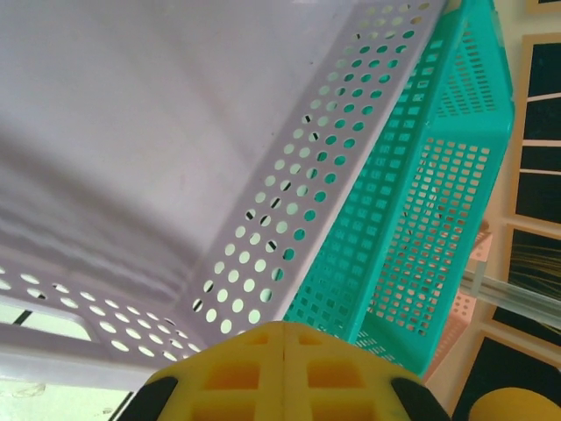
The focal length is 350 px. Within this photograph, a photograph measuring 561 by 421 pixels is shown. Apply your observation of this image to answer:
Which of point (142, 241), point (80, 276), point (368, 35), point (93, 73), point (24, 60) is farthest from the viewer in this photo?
point (368, 35)

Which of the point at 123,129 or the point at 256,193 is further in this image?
the point at 256,193

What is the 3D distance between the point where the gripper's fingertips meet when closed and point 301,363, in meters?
0.03

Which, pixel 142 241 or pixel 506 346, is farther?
pixel 506 346

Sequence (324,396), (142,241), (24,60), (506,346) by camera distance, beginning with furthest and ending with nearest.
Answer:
(506,346)
(142,241)
(24,60)
(324,396)

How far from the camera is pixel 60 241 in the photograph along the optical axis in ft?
0.60

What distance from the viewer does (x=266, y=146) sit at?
0.27m

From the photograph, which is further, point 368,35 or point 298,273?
point 368,35

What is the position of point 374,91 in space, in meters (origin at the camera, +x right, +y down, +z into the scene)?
(0.070, -0.088, 0.252)

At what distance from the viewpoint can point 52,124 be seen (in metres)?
0.17

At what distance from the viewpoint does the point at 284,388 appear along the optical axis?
0.201ft

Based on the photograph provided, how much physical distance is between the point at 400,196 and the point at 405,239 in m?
0.25

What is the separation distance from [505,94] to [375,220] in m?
0.25

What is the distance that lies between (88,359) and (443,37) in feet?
0.93

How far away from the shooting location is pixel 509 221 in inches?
23.81

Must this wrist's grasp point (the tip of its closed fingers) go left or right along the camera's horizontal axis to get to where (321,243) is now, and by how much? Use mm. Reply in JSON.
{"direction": "right", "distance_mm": 26}

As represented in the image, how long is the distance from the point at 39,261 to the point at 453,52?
0.29m

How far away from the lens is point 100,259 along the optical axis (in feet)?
0.66

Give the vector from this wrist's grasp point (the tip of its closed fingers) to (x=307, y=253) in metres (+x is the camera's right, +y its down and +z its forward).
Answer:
(0.016, -0.008, 0.124)

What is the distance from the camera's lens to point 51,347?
0.392 feet

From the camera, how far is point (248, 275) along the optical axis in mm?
230

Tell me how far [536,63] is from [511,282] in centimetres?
52.8

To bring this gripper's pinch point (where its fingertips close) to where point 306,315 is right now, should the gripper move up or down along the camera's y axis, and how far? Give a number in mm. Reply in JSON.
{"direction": "down", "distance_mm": 50}

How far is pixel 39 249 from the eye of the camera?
0.583ft

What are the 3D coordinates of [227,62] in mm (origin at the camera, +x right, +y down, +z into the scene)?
(-34, -100, 230)

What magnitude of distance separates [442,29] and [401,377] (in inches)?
10.31

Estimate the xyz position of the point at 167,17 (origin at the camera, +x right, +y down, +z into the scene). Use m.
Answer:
(-0.063, -0.110, 0.194)
